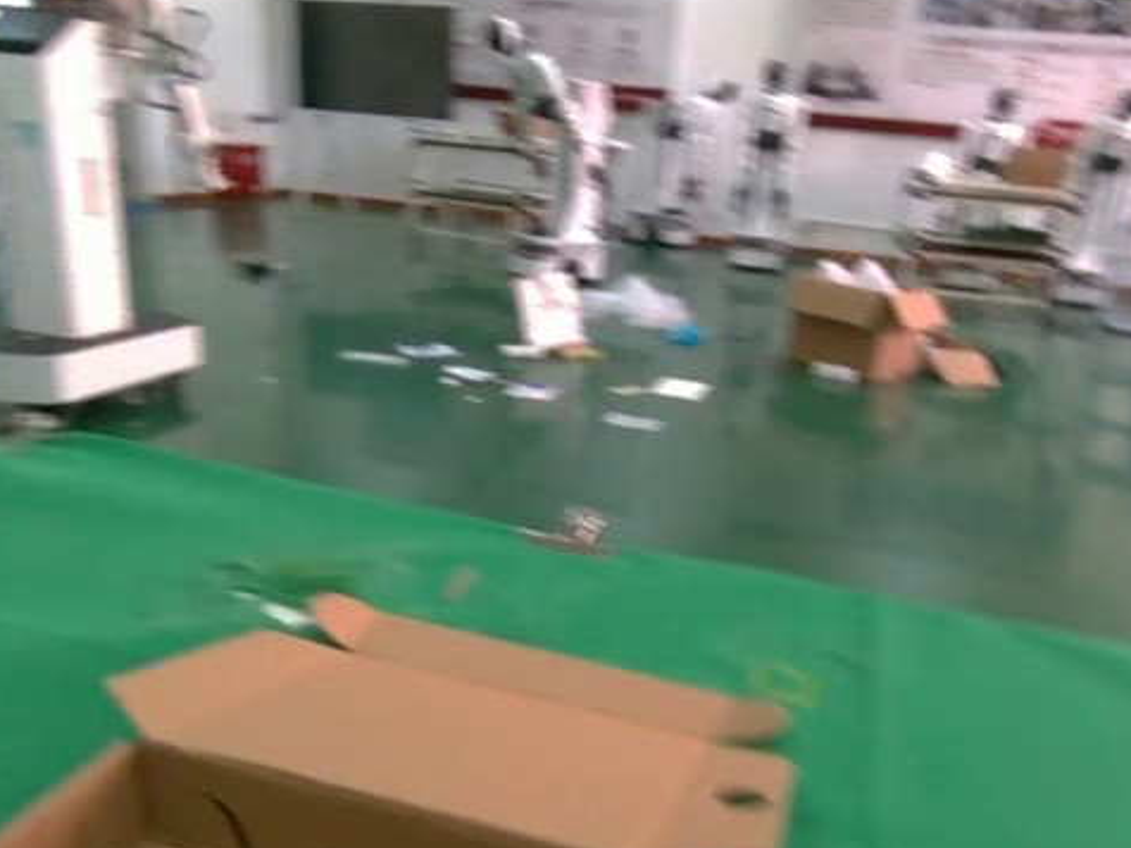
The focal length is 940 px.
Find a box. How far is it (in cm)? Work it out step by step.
Pixel: (508, 789)
Opposite edges: (13, 824), (784, 824)
Span in the image = 784 - 13 = 771 px
Physical span ≈ 30.8 cm
Depth = focal length × physical span / span in the image = 940 × 30.8 / 771 = 37.6 cm
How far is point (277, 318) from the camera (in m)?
4.260
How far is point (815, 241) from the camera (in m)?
5.862
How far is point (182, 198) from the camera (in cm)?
607.3
